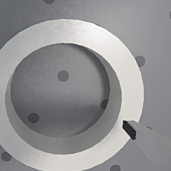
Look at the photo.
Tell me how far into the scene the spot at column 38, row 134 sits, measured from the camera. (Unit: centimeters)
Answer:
16.2 cm
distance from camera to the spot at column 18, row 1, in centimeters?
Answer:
13.8 cm
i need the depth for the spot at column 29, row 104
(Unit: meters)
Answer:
0.157 m
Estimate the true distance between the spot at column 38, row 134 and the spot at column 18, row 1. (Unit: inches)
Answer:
4.0 in
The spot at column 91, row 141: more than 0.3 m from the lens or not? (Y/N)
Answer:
N
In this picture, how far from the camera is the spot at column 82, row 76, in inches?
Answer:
6.3 in
